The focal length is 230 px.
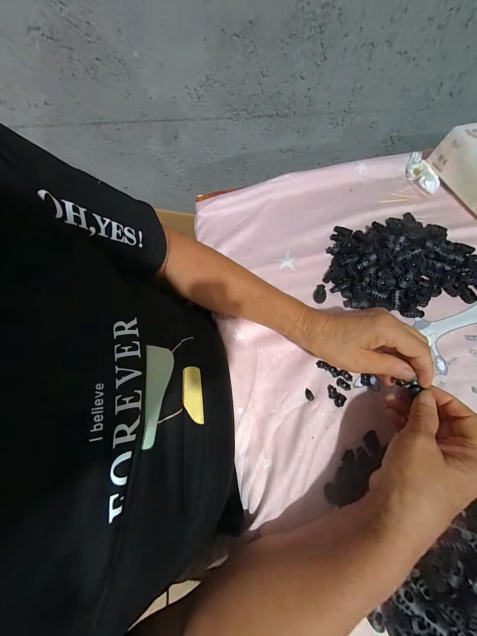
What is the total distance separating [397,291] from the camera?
325 mm

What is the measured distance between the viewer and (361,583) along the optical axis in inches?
6.73

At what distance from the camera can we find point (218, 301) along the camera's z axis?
0.303 m

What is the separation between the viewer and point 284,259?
1.235ft

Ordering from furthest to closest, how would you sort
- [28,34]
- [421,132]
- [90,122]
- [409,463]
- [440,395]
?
1. [421,132]
2. [90,122]
3. [28,34]
4. [440,395]
5. [409,463]

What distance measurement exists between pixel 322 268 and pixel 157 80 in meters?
0.608

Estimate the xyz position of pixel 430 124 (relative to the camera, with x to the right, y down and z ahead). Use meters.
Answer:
(0.552, -0.556, 0.665)

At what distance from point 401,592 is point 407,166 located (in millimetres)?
611

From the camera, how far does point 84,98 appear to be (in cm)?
56.6

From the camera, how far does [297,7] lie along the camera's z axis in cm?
45.8

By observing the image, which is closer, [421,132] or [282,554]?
[282,554]

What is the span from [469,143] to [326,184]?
0.765 ft

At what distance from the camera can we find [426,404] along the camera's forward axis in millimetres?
229

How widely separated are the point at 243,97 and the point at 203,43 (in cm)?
12.9

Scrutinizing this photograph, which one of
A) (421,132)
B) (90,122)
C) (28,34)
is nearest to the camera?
(28,34)

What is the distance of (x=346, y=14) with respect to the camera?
0.477 m

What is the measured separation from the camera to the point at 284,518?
0.243m

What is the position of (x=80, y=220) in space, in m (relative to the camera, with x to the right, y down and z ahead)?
(-0.131, -0.080, 0.191)

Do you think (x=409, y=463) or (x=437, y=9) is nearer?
(x=409, y=463)

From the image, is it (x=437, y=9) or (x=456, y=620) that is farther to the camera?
(x=437, y=9)

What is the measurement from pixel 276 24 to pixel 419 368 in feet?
2.326

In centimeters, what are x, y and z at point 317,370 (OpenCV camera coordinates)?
(10.4, 6.9, 30.5)

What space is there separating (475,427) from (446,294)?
0.218m
